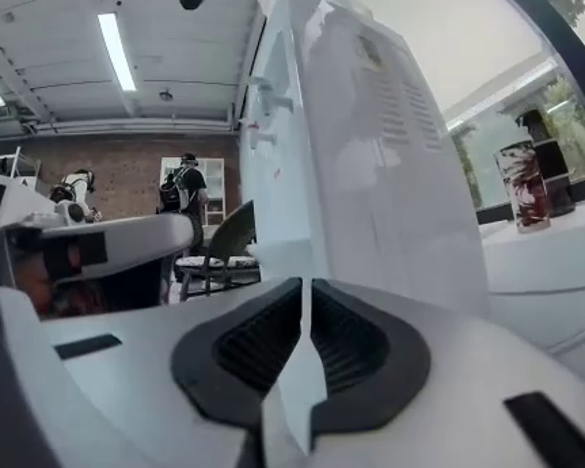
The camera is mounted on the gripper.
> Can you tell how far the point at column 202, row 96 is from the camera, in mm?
roughly 2746 mm
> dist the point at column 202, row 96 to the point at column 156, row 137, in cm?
roughly 112.0 cm
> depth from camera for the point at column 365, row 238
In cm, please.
roughly 17.8 cm
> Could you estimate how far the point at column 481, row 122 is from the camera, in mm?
roughly 459 mm
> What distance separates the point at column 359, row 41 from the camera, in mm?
roughly 211 mm
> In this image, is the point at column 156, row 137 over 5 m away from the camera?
nope
